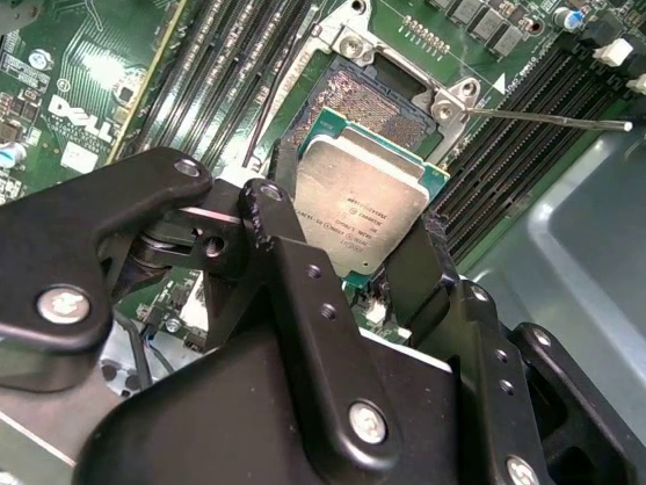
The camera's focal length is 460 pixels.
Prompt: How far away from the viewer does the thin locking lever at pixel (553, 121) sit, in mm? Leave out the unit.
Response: 143

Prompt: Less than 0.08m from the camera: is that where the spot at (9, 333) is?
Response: Yes.

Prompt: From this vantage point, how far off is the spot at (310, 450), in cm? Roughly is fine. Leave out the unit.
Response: 6

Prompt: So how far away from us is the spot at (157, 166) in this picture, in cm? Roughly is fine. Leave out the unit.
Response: 10

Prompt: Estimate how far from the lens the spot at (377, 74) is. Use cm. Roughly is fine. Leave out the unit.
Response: 18

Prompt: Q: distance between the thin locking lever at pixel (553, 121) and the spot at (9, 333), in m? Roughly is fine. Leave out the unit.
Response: 0.15

